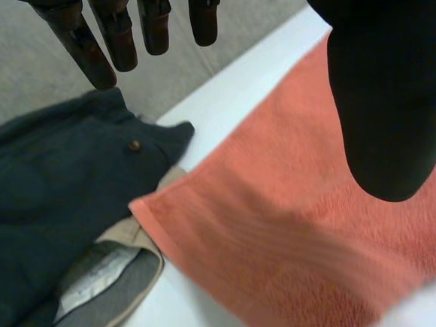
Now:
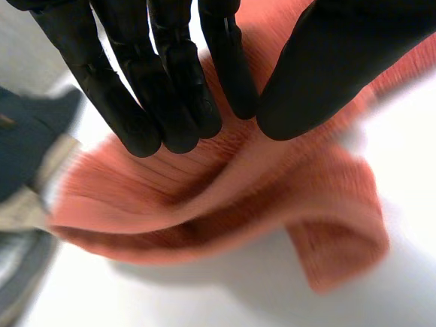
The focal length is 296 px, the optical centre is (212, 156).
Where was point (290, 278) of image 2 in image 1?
out of view
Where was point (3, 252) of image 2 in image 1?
[114, 262]
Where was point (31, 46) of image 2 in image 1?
[155, 79]
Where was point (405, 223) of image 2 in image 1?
out of view
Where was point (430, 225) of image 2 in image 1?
out of view
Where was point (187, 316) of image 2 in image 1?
out of view
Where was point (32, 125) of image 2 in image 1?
[155, 153]
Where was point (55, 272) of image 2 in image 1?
[158, 296]
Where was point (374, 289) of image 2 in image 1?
out of view
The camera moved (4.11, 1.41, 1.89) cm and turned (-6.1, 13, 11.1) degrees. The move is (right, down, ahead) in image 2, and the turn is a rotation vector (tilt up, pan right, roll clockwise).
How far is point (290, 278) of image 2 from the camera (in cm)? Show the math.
Same point in image 1: out of view, so can't triangulate
Depth by eye ≈ 14.3 cm
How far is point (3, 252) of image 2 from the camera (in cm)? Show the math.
Same point in image 1: (114, 262)
Lens distortion: small
With the camera's turn undone = (114, 262) rotated by (6.1, -13, -11.1) degrees = (60, 261)
Shift in x = 60 - 3 = 57 px
Pixels from centre = 60 - 212 = -152 px
Depth = (focal length · move right - pixels from centre · move ahead) / shift = (296 · 4.11 - (-152) · 1.89) / 57 = (1216.56 - (-287.28)) / 57 = 1503.84 / 57 = 26.4 cm
